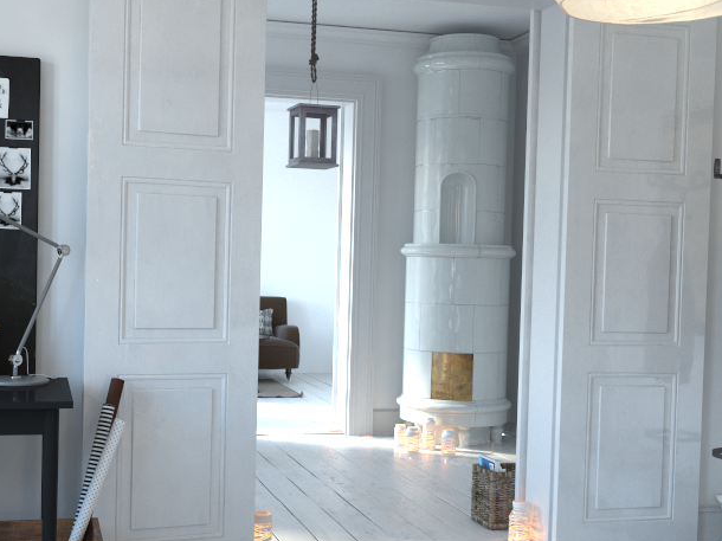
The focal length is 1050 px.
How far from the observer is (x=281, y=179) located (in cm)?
1125

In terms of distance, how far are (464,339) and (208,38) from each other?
139 inches

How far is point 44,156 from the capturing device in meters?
3.82

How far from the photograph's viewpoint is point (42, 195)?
3814 mm

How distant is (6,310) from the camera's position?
3.72m

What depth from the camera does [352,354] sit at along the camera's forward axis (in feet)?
24.0

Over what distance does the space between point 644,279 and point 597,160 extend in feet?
1.78

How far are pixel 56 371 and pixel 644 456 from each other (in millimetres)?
2445

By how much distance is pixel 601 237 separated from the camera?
174 inches

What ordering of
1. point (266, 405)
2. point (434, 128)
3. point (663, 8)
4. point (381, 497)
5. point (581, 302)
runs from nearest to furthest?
point (663, 8)
point (581, 302)
point (381, 497)
point (434, 128)
point (266, 405)

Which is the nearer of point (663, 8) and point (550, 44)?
point (663, 8)

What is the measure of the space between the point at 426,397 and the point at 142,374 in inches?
136

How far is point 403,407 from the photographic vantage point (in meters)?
7.16

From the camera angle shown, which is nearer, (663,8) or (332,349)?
(663,8)

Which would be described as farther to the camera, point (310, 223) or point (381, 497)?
point (310, 223)

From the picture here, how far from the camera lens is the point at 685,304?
453cm

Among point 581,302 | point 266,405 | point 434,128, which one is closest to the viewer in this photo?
point 581,302

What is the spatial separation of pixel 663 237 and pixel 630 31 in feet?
2.83

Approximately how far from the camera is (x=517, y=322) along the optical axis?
756cm

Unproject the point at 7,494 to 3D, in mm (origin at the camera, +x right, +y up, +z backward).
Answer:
(-1305, -826, -3787)

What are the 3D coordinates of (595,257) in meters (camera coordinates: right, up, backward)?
(0.97, 0.05, -4.40)

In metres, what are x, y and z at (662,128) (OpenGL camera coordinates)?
(1.25, 0.59, -4.48)

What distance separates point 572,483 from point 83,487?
2017mm
